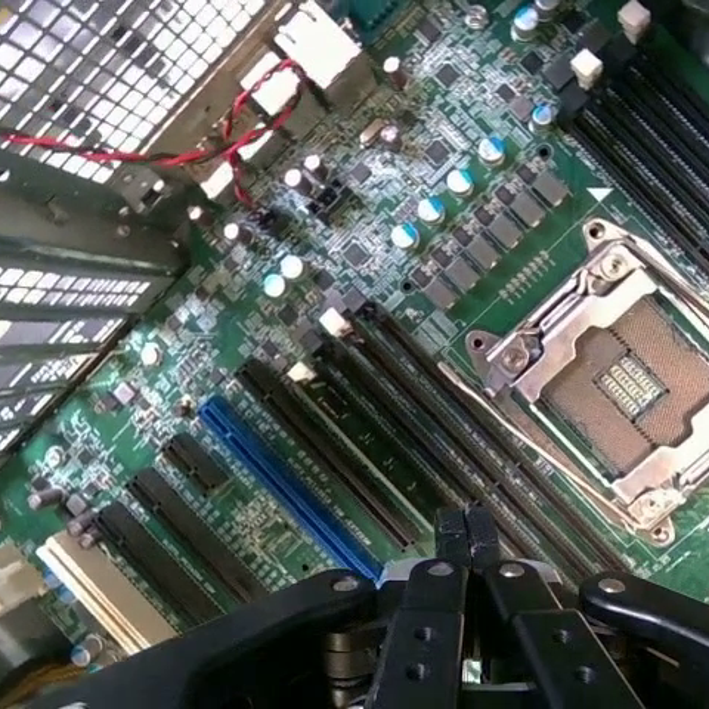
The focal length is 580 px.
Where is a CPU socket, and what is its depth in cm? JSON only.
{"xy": [638, 390], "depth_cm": 20.2}
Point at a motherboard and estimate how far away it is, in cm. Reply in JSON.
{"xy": [501, 288], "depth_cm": 20.6}
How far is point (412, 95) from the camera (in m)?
0.205
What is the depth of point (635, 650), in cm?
9.7
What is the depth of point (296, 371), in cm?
19.5
